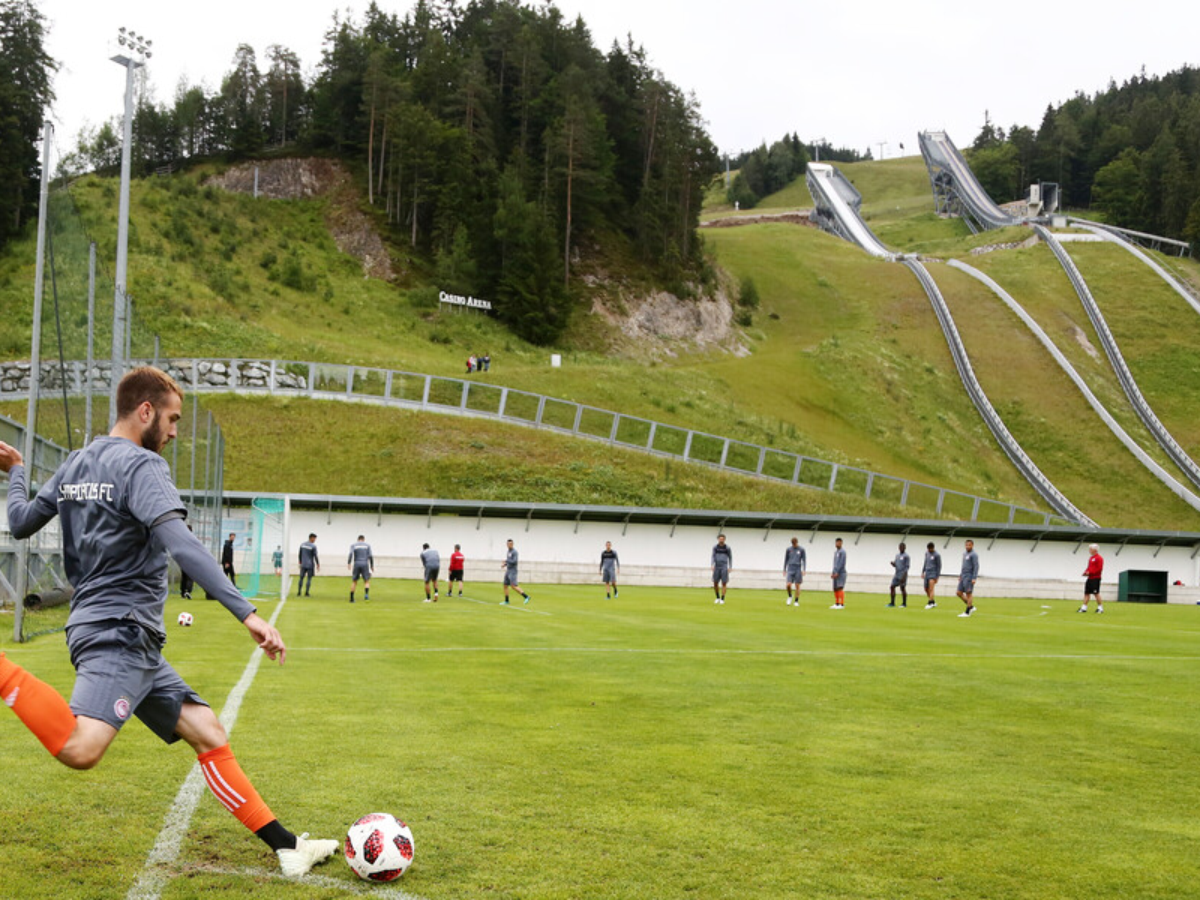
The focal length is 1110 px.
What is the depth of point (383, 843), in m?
4.906
